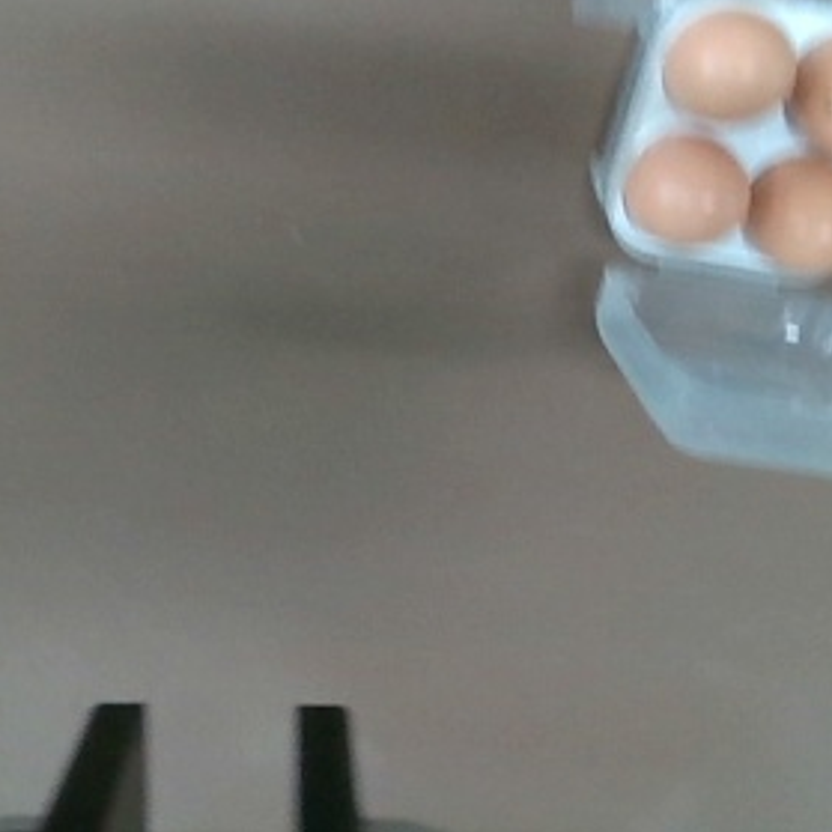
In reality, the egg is 4.4 cm wide.
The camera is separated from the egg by 39.0 cm.
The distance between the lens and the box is 43.7 cm.
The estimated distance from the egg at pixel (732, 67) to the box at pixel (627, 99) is 5.2 cm.
